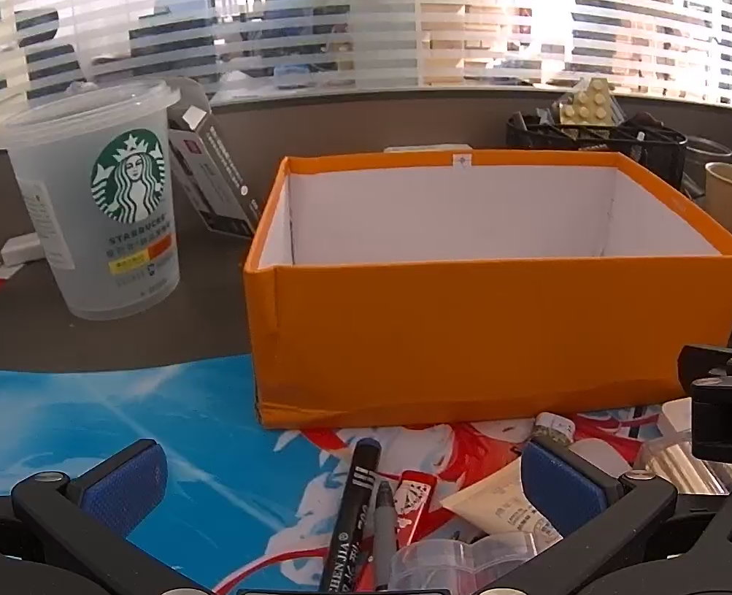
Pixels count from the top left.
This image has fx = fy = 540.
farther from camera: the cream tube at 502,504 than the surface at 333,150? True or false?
false
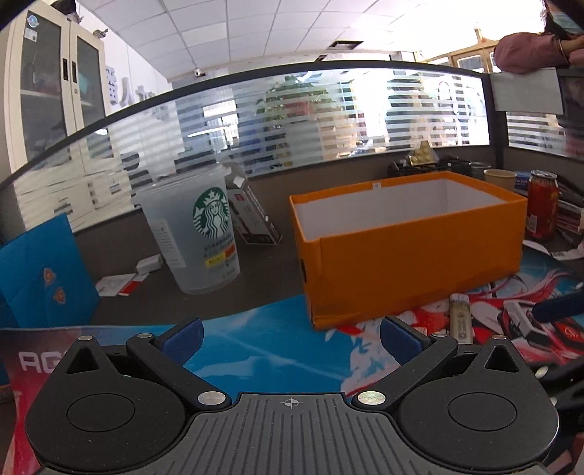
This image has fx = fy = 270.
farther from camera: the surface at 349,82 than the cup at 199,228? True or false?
true
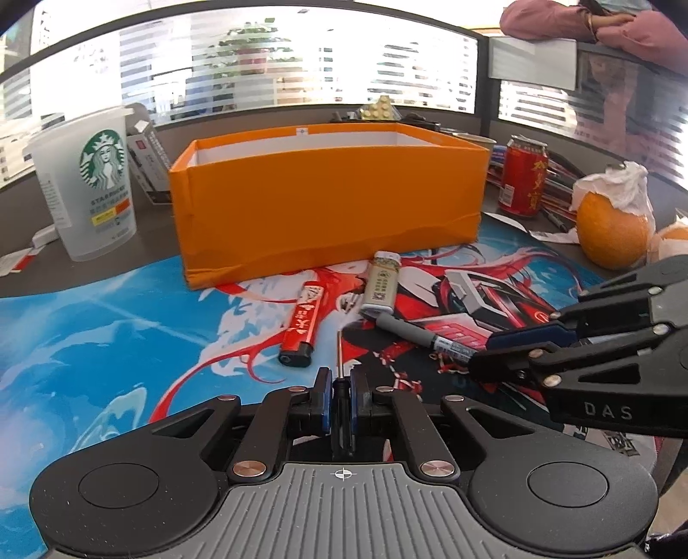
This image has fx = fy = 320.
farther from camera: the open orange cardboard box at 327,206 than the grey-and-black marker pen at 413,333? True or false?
true
